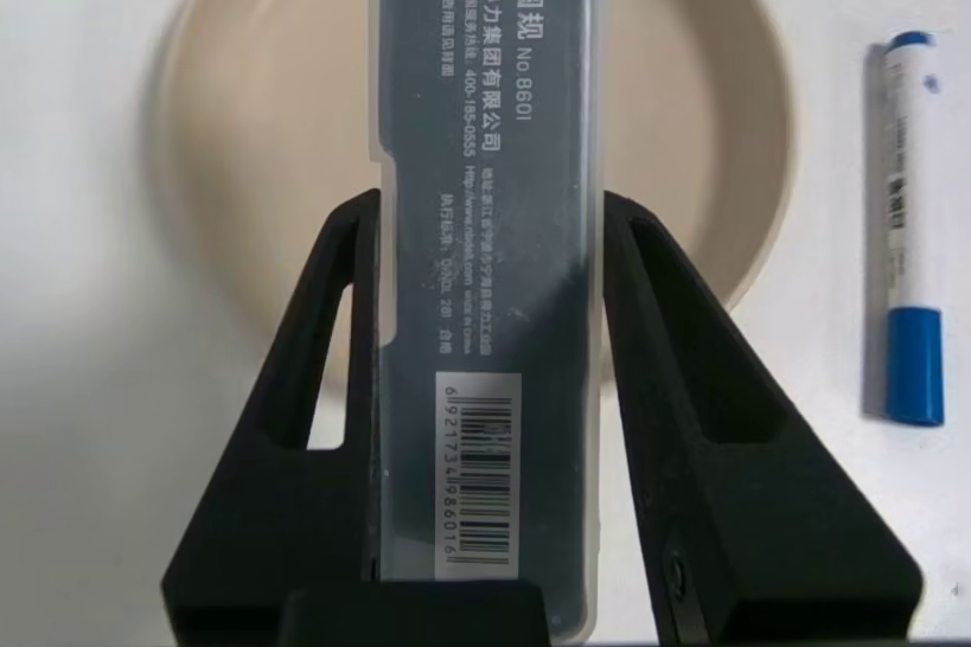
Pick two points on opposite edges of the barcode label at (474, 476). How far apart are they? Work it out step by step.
Real span ≈ 1.2 cm
Edges: (437, 476), (519, 477)
Apparent span = sqrt((519 - 437)^2 + (477 - 476)^2) = 82 px
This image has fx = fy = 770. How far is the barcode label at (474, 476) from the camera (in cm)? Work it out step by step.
Depth = focal length * real span / apparent span = 770 * 1.2 / 82 = 11.3 cm
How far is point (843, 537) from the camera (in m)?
0.067
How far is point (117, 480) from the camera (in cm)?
25.8
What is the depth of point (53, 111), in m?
0.299
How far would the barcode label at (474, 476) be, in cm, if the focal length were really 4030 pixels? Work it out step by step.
Depth = focal length * real span / apparent span = 4030 * 1.2 / 82 = 59.0 cm
